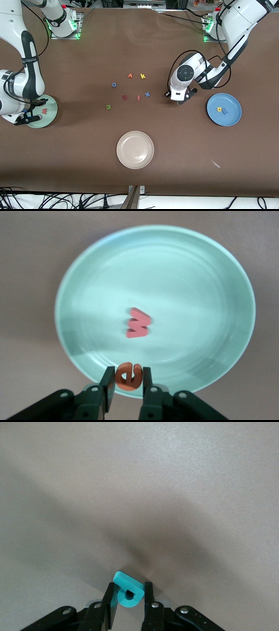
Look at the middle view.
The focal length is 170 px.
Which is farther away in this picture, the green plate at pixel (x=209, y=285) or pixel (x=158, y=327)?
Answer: pixel (x=158, y=327)
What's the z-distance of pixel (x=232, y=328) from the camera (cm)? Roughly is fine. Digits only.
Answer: 18
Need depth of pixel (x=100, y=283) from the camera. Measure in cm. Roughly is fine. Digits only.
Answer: 17
